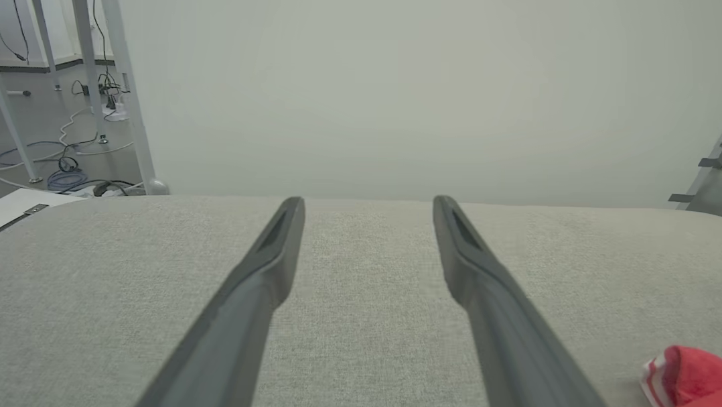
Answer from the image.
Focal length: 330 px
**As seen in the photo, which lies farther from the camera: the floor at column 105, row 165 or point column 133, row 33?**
the floor at column 105, row 165

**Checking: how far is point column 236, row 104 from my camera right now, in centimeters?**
around 58 centimeters

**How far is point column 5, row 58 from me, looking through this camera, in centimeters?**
around 195 centimeters

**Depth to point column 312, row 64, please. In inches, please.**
around 22 inches

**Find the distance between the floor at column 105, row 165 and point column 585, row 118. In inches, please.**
around 60 inches

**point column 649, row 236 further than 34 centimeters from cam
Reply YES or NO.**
YES

